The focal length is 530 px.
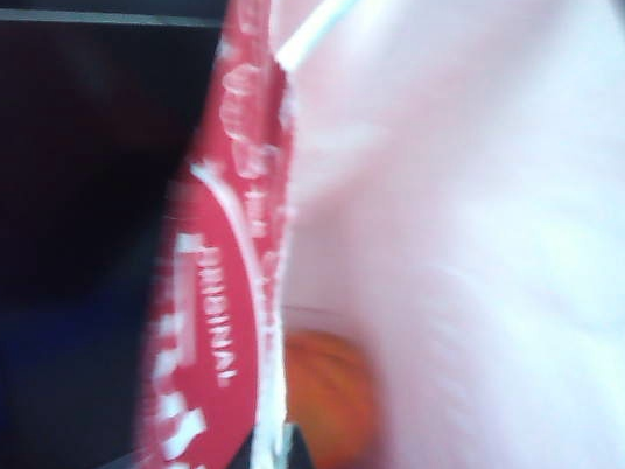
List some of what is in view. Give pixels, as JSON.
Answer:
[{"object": "white cord handle", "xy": [329, 8]}]

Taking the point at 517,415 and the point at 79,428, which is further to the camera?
the point at 79,428

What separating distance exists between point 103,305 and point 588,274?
13.23 inches

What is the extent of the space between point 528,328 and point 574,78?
0.098 meters

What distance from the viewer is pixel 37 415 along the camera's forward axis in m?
0.409

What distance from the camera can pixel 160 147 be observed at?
390 mm

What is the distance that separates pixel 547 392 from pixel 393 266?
74 mm

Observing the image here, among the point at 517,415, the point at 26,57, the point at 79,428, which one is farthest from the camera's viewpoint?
the point at 79,428

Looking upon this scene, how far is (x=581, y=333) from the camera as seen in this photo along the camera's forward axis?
20.0cm

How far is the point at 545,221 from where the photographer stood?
0.668 ft

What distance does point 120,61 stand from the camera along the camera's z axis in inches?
13.90

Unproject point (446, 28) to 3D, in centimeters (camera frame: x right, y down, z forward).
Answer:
(5.1, -7.8, 19.8)

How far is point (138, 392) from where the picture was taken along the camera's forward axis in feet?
1.493

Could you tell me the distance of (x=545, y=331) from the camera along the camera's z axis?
0.200 m

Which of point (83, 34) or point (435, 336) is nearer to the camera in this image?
point (435, 336)

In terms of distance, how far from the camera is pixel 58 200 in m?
0.361

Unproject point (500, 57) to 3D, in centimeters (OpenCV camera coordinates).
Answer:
(7.3, -6.9, 20.3)

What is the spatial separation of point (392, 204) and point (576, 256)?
0.240ft
